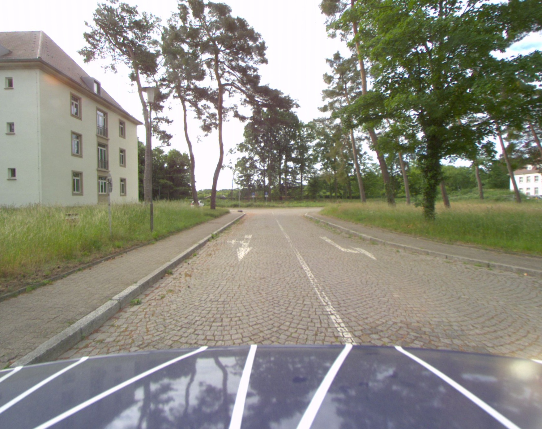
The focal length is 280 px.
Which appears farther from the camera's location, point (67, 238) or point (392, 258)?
point (392, 258)

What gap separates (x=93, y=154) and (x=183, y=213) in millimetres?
17922

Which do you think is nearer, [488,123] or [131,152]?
[488,123]

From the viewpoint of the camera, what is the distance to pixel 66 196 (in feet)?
75.9

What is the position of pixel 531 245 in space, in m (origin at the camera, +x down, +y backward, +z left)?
(0.79, -7.76, -6.67)

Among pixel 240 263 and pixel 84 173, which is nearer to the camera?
pixel 240 263

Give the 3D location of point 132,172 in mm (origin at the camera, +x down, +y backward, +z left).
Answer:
(-5352, -35006, 18001)

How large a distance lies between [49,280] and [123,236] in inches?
154

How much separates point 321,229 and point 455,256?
26.3ft

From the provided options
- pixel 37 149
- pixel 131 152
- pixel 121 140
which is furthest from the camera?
pixel 131 152

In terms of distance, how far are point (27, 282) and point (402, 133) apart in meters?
13.8

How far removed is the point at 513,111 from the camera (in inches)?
399

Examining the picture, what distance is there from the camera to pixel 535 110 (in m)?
9.52

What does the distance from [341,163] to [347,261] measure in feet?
114

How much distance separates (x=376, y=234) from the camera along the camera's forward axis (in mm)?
12413

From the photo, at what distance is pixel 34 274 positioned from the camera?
5.21m

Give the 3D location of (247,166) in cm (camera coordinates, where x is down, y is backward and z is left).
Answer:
(-1295, -7563, 675)

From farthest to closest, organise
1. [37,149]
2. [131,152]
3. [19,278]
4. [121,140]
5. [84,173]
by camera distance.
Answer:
1. [131,152]
2. [121,140]
3. [84,173]
4. [37,149]
5. [19,278]

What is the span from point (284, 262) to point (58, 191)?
23.6 m

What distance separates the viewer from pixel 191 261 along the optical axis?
768cm

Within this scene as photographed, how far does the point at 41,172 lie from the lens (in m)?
20.4

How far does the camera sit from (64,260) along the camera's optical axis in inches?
237

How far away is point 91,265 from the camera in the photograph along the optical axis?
20.2 ft
